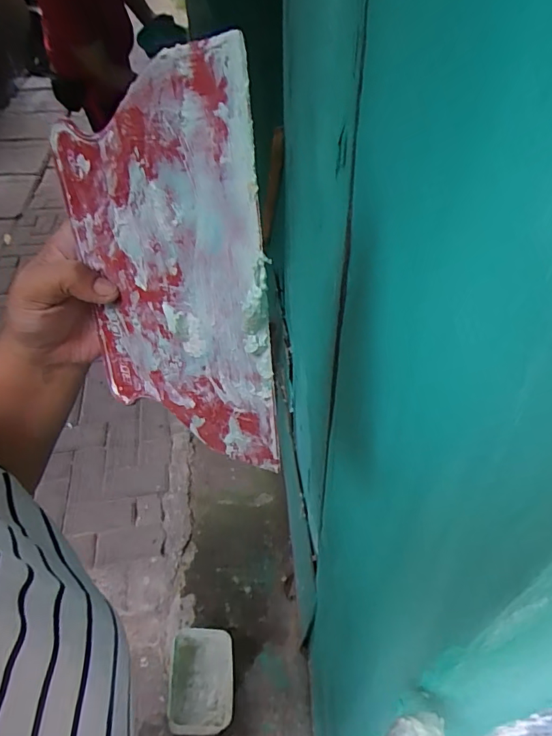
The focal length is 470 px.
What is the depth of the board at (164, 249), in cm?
27.6
